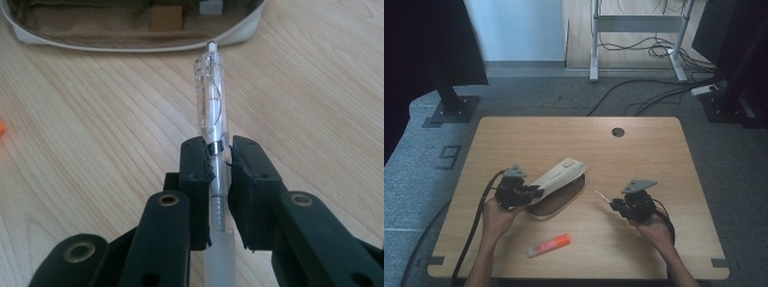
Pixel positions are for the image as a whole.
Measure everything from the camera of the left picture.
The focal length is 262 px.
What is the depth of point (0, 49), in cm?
22.1
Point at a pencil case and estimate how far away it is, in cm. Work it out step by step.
Location: (140, 31)
Edge pixels: (12, 26), (257, 26)
Apparent size = 257 - 12 = 245 px
Real size ≈ 19.6 cm
Depth = focal length · real size / apparent size = 262 · 19.6 / 245 = 21.0 cm
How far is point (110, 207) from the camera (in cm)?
14.9
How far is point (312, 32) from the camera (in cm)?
20.4
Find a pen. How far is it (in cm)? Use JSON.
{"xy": [214, 101], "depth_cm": 9.9}
